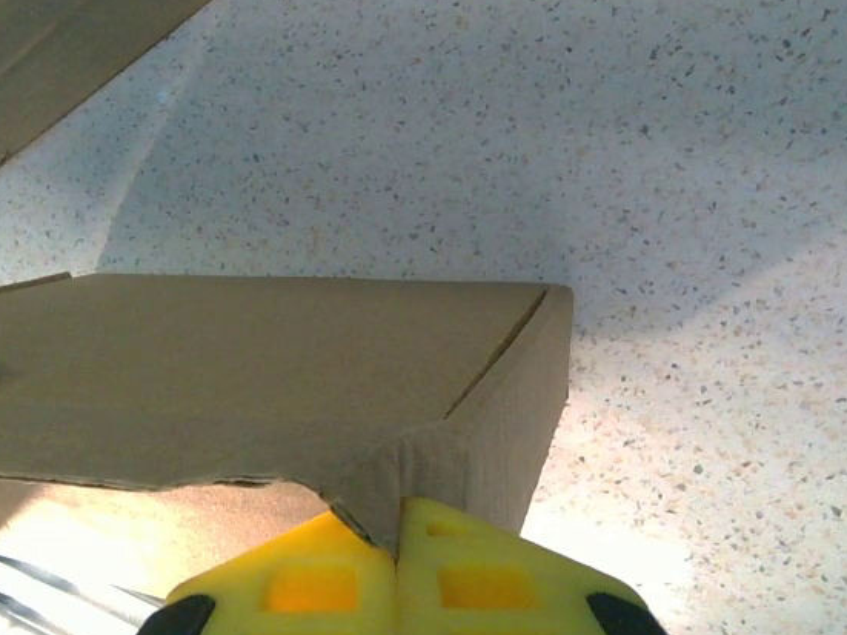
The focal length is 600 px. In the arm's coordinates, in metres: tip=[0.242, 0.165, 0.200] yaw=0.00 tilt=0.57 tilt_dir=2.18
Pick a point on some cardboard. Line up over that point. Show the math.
Cardboard: pixel (16, 22)
Where the gripper would land: (541, 380)
Gap right in the picture: about -0.310 m
Gap up in the picture: about 0.210 m
Picture right, in the arm's axes = (cos(yaw), sin(yaw)) = (cos(0.00), sin(0.00)) = (1.000, 0.000)
Picture up, in the arm's axes = (-sin(yaw), cos(yaw)) = (0.000, 1.000)
Move = gap right * picture right + gap up * picture up = -0.310 * (1.000, 0.000) + 0.210 * (0.000, 1.000) = (-0.310, 0.210) m
New position = tip + move = (0.242, 0.165) + (-0.310, 0.210) = (-0.068, 0.375) m
Length of the move = sqrt((-0.310)^2 + 0.210^2) = 0.374 m
Lined up before moving (within 0.02 m)? 0.374 >= 0.02, so no
